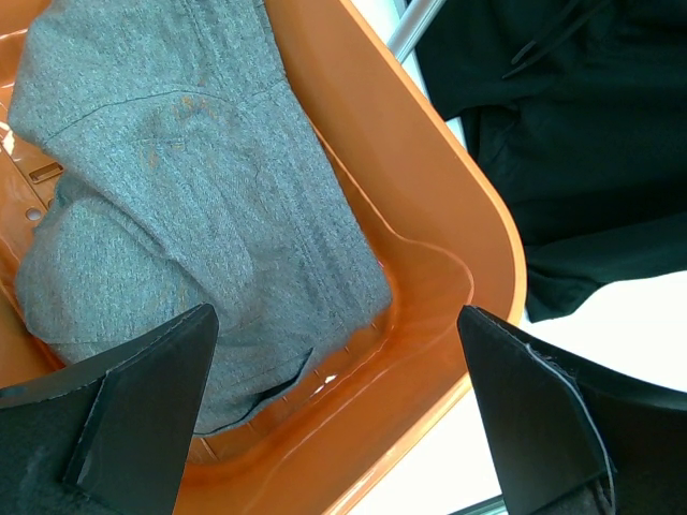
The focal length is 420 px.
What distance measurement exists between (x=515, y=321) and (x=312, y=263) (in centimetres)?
15.4

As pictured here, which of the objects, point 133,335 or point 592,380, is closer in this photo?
point 592,380

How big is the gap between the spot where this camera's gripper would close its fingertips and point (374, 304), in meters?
0.18

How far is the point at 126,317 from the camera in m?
0.24

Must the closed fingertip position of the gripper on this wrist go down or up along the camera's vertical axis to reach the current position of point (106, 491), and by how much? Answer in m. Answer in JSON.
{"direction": "down", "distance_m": 0.026}

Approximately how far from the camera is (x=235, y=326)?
27.8 centimetres

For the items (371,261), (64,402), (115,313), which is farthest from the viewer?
(371,261)

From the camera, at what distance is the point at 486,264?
266 millimetres

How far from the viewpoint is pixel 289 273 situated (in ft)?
1.05

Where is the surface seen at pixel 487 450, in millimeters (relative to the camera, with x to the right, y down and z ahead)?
(132, 174, 384)

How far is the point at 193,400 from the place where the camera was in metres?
0.13

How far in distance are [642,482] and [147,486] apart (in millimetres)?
99

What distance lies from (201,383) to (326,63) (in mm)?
248

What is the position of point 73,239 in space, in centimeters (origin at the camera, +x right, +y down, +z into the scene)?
(-15.6, -1.2, 23.7)

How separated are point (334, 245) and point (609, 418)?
26.6 cm

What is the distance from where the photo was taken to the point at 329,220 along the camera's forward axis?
1.069 feet

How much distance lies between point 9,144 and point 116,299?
182mm

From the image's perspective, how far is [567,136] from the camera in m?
0.35

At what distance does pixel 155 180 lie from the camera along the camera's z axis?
243 millimetres

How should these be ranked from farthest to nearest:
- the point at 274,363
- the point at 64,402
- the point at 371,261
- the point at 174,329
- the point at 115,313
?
the point at 371,261 → the point at 274,363 → the point at 115,313 → the point at 174,329 → the point at 64,402

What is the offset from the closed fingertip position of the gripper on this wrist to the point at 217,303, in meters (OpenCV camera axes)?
(-0.079, 0.007, 0.117)

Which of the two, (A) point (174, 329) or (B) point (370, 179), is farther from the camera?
(B) point (370, 179)

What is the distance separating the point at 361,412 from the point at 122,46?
29.4cm

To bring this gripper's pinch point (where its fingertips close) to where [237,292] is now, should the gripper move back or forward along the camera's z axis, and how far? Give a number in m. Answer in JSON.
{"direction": "forward", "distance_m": 0.121}

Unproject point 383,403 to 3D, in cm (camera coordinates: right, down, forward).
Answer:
(2.4, 8.9, 26.0)

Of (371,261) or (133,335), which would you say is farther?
(371,261)

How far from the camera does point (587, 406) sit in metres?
0.07
